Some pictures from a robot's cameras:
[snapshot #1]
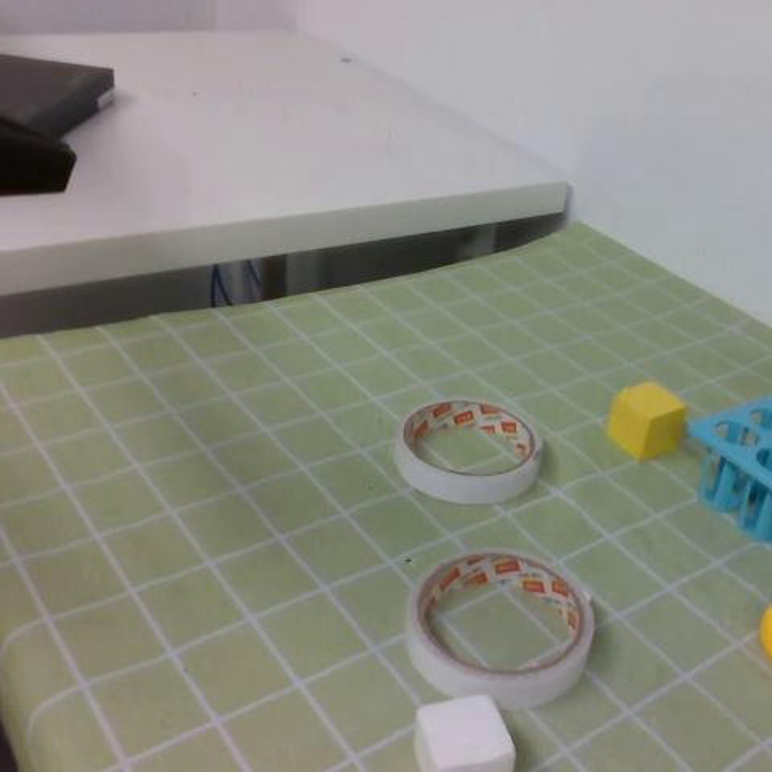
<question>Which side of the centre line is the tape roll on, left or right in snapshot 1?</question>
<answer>right</answer>
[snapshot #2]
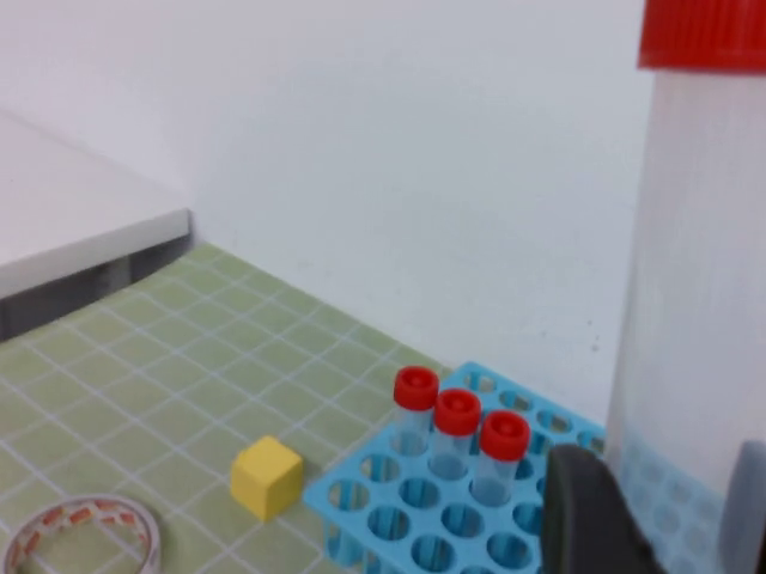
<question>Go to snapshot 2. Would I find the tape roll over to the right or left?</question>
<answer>left</answer>
